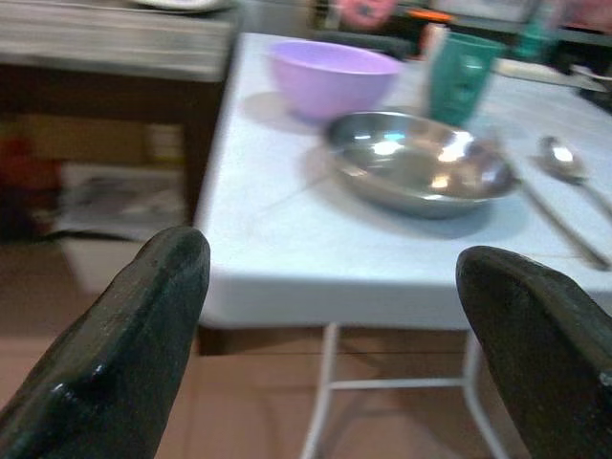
Question: I'm wondering how far pixel 250,248 is from pixel 323,113.
[A] 96 mm
[B] 206 mm
Answer: B

Question: From where the camera stands, is pixel 323,113 or pixel 415,274 closer?
[A] pixel 415,274
[B] pixel 323,113
Answer: A

Question: How far is pixel 158,248 from me, looking through this camera?
[A] 43 mm
[B] 83 mm
[C] 163 mm
Answer: B

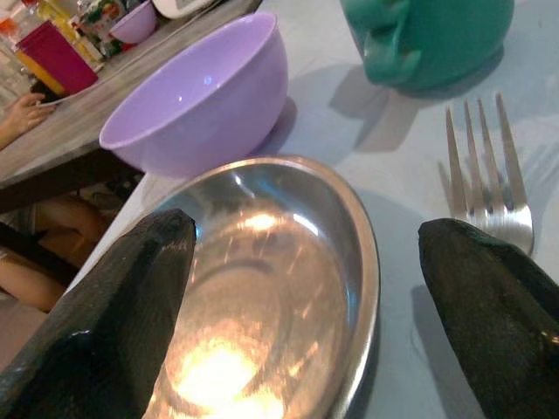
Question: I'm wondering how far pixel 458,266 is from pixel 208,21.
[A] 697 mm
[B] 433 mm
Answer: A

Question: From where the camera stands, is pixel 55,138 or pixel 338,237 closer?
[A] pixel 338,237
[B] pixel 55,138
Answer: A

Question: How far is pixel 498,64 from me, looking through this camera?
[A] 531 mm
[B] 182 mm
[C] 908 mm
[D] 311 mm
Answer: B

